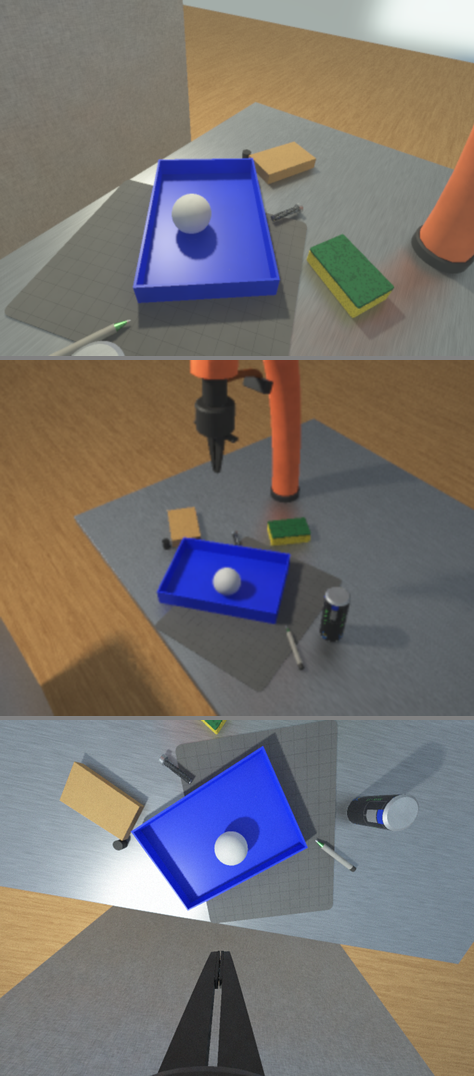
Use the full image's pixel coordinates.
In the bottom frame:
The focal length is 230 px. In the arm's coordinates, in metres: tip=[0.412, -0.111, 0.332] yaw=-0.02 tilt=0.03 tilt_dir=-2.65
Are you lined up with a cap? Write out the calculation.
Cap: at (120, 845)
Spot straight below the gripper: (231, 859)
Error right in the picture ≈ -0.230 m
Error up in the picture ≈ 0.021 m
Picture right, in the arm's axes = (cos(yaw), sin(yaw)) = (cos(-0.02), sin(-0.02)) = (1.000, -0.020)
Picture up, in the arm's axes = (-sin(yaw), cos(yaw)) = (0.020, 1.000)
Move = error right × picture right + error up × picture up = -0.230 × (1.000, -0.020) + 0.021 × (0.020, 1.000) = (-0.230, 0.026) m
Goal = tip + move = (0.412, -0.111) + (-0.230, 0.026) = (0.182, -0.085) m
Length of the move = √((-0.230)² + 0.026²) = 0.231 m
Lined up (within 0.02 m)? 0.231 ≥ 0.02, so no
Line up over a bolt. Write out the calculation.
Bolt: at (174, 769)
Spot straight below the gripper: (231, 859)
Error right in the picture ≈ -0.105 m
Error up in the picture ≈ 0.158 m
Picture right, in the arm's axes = (cos(yaw), sin(yaw)) = (cos(-0.02), sin(-0.02)) = (1.000, -0.020)
Picture up, in the arm's axes = (-sin(yaw), cos(yaw)) = (0.020, 1.000)
Move = error right × picture right + error up × picture up = -0.105 × (1.000, -0.020) + 0.158 × (0.020, 1.000) = (-0.102, 0.160) m
Goal = tip + move = (0.412, -0.111) + (-0.102, 0.160) = (0.310, 0.049) m
Length of the move = √((-0.102)² + 0.160²) = 0.190 m
Lined up already (within 0.02 m)? 0.190 ≥ 0.02, so no
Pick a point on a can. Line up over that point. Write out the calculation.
Can: at (383, 811)
Spot straight below the gripper: (231, 859)
Error right in the picture ≈ 0.234 m
Error up in the picture ≈ 0.084 m
Picture right, in the arm's axes = (cos(yaw), sin(yaw)) = (cos(-0.02), sin(-0.02)) = (1.000, -0.020)
Picture up, in the arm's axes = (-sin(yaw), cos(yaw)) = (0.020, 1.000)
Move = error right × picture right + error up × picture up = 0.234 × (1.000, -0.020) + 0.084 × (0.020, 1.000) = (0.236, 0.079) m
Goal = tip + move = (0.412, -0.111) + (0.236, 0.079) = (0.648, -0.032) m
Length of the move = √(0.236² + 0.079²) = 0.249 m
Lined up already (within 0.02 m)? 0.249 ≥ 0.02, so no
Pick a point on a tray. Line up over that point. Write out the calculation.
Tray: at (217, 813)
Spot straight below the gripper: (231, 859)
Error right in the picture ≈ -0.030 m
Error up in the picture ≈ 0.079 m
Picture right, in the arm's axes = (cos(yaw), sin(yaw)) = (cos(-0.02), sin(-0.02)) = (1.000, -0.020)
Picture up, in the arm's axes = (-sin(yaw), cos(yaw)) = (0.020, 1.000)
Move = error right × picture right + error up × picture up = -0.030 × (1.000, -0.020) + 0.079 × (0.020, 1.000) = (-0.028, 0.080) m
Goal = tip + move = (0.412, -0.111) + (-0.028, 0.080) = (0.384, -0.031) m
Length of the move = √((-0.028)² + 0.080²) = 0.085 m
Lined up already (within 0.02 m)? 0.085 ≥ 0.02, so no
